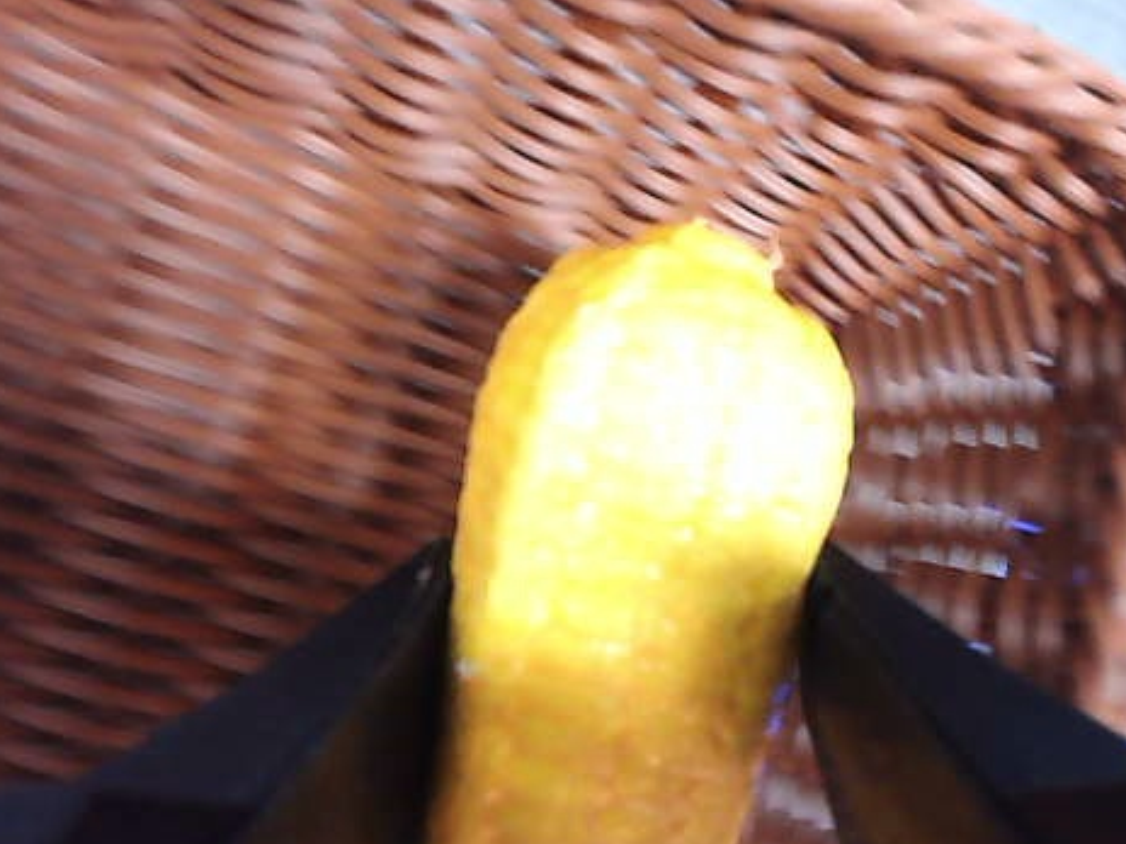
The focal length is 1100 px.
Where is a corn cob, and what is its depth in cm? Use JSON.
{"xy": [644, 568], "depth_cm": 11.7}
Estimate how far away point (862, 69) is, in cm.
18.6
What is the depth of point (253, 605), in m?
0.191
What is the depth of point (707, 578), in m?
0.119
